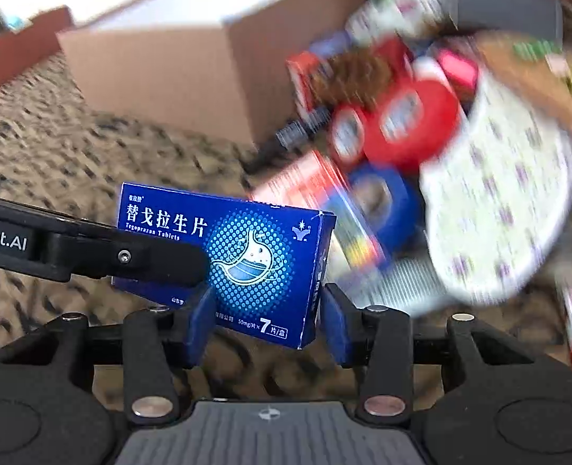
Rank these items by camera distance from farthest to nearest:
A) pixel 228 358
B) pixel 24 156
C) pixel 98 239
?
1. pixel 24 156
2. pixel 228 358
3. pixel 98 239

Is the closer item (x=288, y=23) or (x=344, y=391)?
(x=344, y=391)

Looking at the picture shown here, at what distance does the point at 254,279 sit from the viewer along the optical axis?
0.463ft

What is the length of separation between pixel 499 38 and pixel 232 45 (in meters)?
0.212

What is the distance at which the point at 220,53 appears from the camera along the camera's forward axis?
28.2cm

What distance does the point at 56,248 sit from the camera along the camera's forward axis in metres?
0.102

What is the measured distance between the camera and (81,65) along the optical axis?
0.410 m

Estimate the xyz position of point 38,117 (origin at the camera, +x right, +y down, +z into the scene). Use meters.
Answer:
(-0.386, -0.172, 0.514)

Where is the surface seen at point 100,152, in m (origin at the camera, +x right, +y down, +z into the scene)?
(-0.201, -0.084, 0.391)

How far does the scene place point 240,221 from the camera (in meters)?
0.145

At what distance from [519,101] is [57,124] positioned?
54.3 centimetres

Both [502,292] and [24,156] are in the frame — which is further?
[24,156]

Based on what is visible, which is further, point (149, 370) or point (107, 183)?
point (107, 183)

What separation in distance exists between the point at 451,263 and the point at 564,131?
11.1cm

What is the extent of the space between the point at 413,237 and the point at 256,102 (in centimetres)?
17.6

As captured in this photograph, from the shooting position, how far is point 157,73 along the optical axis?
0.340 meters

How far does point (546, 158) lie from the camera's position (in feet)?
0.611

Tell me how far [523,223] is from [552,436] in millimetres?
155

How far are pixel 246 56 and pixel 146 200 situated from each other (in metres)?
0.168

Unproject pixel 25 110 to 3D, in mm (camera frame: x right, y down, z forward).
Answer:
(-448, -202, 553)

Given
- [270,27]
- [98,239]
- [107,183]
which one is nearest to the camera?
[98,239]

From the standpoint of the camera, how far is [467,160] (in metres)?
0.209

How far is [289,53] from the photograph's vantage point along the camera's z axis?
0.333 m
